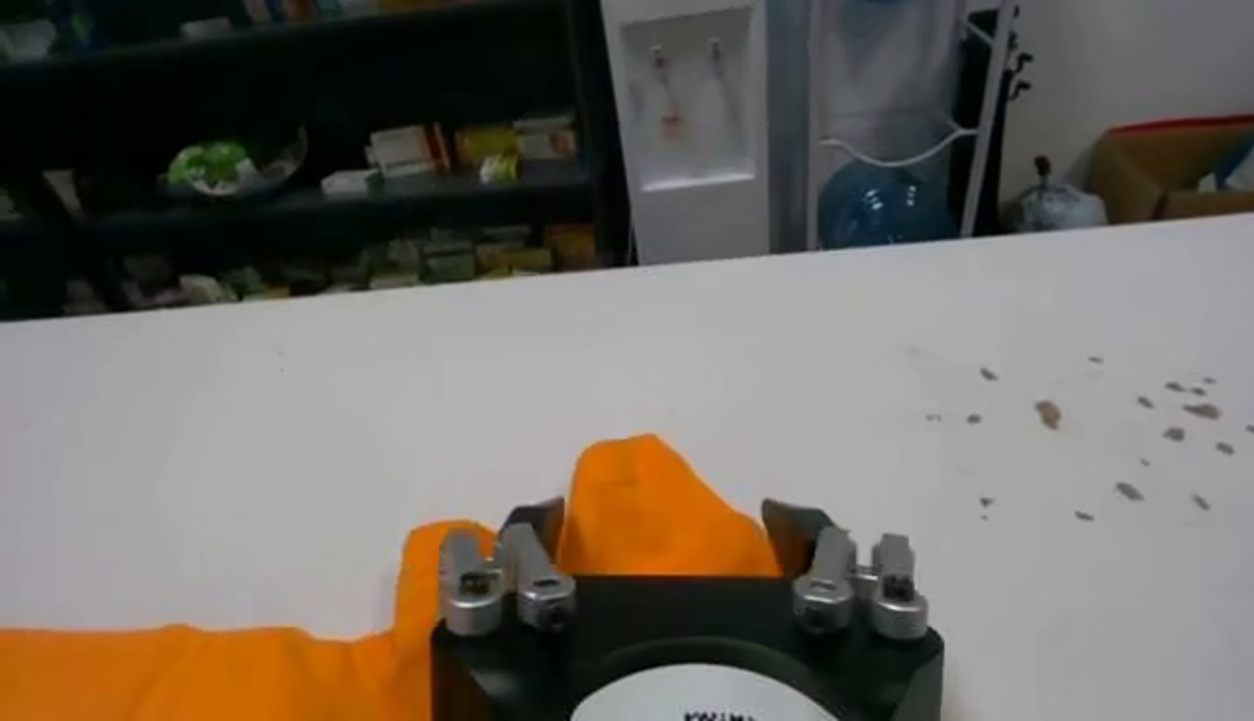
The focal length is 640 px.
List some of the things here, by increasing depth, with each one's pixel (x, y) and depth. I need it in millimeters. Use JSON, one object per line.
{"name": "orange cloth", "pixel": [633, 506], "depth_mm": 238}
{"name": "blue water jug", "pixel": [863, 204], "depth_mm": 1448}
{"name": "plastic bag", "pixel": [1049, 206], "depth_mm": 1449}
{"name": "cardboard box", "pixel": [1149, 173], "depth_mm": 1558}
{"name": "black shelf", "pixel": [345, 34], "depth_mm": 1584}
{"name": "black shelf", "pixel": [296, 218], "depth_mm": 1900}

